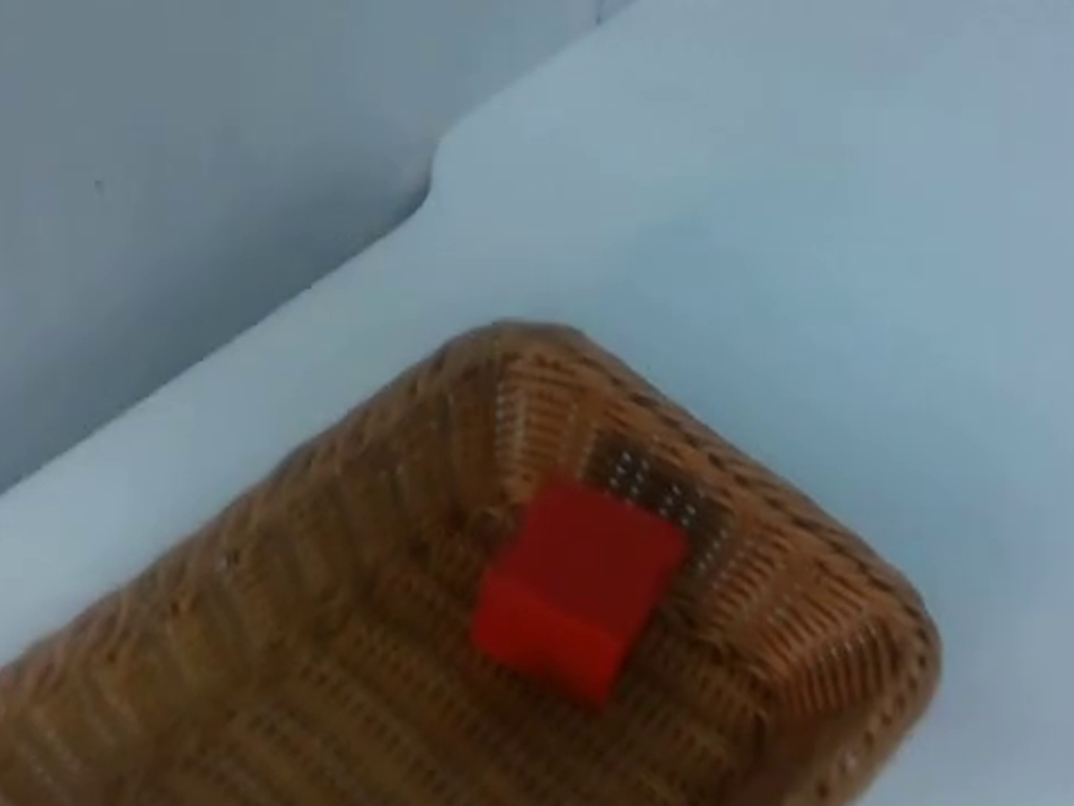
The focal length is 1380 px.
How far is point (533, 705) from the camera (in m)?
0.46
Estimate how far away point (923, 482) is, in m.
0.53
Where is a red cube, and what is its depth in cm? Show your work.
Position in the image: (571, 592)
Opposite edges: (526, 672), (620, 502)
Span in the image = sqrt((620 - 526)**2 + (672 - 502)**2) = 194 px
True span ~ 6.4 cm
Distance from the camera = focal length * true span / span in the image = 1380 * 6.4 / 194 = 45.5 cm
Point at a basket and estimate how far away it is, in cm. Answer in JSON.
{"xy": [280, 689], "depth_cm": 45.8}
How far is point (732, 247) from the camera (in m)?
0.59
